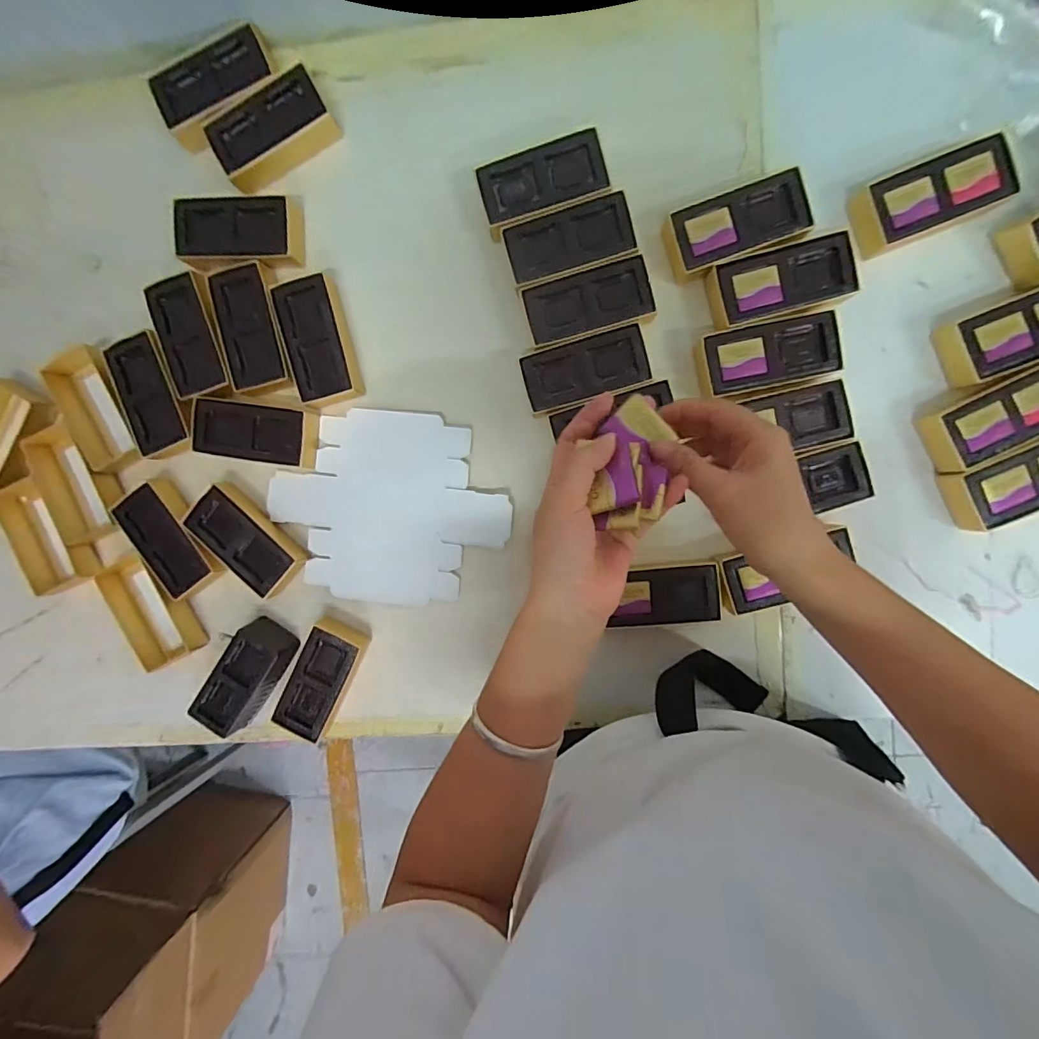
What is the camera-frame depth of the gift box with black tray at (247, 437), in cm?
48.2
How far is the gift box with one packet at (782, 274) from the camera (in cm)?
43.5
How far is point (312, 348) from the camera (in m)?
0.454
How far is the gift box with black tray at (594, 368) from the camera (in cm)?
45.9
